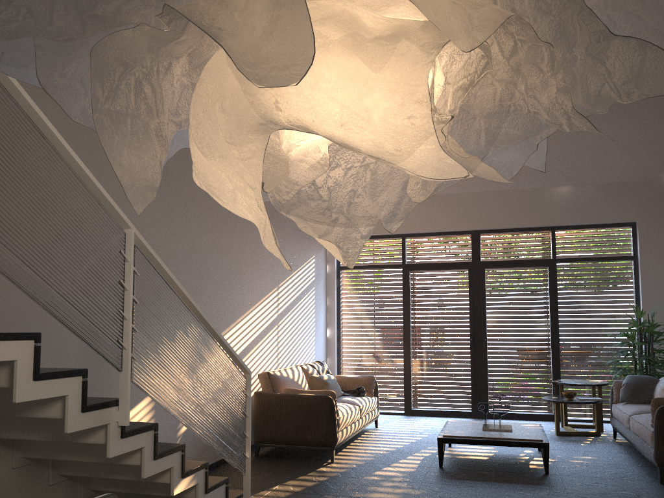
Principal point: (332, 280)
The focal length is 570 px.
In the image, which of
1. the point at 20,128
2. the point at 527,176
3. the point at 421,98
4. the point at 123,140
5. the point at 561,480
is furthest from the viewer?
the point at 527,176

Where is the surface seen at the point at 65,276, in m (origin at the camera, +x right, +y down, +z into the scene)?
(-1.16, -0.02, 2.50)

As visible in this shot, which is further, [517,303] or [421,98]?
[517,303]

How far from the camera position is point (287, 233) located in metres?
7.83

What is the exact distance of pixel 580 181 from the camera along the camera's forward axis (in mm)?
8080

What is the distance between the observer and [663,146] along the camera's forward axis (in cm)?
653

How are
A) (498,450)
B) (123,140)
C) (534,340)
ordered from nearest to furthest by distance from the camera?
1. (123,140)
2. (498,450)
3. (534,340)

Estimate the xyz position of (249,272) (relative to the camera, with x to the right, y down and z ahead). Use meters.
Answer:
(-0.95, -0.10, 6.60)

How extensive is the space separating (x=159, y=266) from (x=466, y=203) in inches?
263

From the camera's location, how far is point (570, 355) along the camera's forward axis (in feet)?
28.1

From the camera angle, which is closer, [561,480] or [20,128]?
[20,128]

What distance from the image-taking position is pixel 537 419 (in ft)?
28.1

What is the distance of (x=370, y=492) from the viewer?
190 inches

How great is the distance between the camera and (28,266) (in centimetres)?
230

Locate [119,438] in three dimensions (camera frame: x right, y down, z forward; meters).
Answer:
(-1.07, 0.80, 2.90)

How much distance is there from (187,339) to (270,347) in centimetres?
373

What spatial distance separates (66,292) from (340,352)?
720 cm

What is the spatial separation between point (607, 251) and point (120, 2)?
29.5 ft

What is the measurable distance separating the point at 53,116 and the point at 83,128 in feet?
0.94

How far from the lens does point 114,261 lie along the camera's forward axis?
2.82 m

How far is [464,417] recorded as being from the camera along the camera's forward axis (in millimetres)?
8854

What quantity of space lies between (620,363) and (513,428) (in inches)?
95.4

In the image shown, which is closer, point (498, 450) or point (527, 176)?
point (498, 450)
